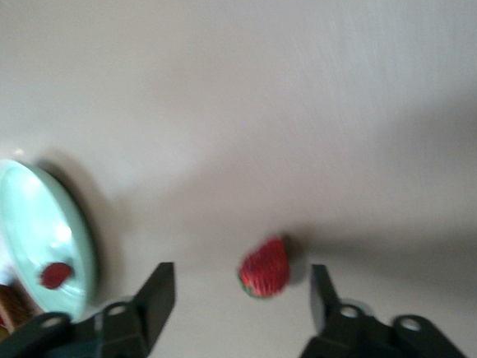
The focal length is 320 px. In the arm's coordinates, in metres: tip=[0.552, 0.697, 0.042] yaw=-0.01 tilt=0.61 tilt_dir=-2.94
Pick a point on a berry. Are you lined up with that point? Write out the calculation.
Berry: at (266, 268)
Going straight down, the gripper lands at: (268, 258)
Error right in the image ≈ 0.001 m
Error up in the image ≈ -0.004 m
Image right, in the arm's axes = (cos(yaw), sin(yaw)) = (cos(-0.01), sin(-0.01)) = (1.000, -0.010)
Image up, in the arm's axes = (-sin(yaw), cos(yaw)) = (0.010, 1.000)
Move = error right × image right + error up × image up = 0.001 × (1.000, -0.010) + (-0.004) × (0.010, 1.000) = (0.001, -0.004) m
New position = tip + move = (0.552, 0.697) + (0.001, -0.004) = (0.553, 0.693) m
Distance to move = √(0.001² + (-0.004)²) = 0.004 m
Lined up (within 0.02 m)? 0.004 < 0.02, so yes
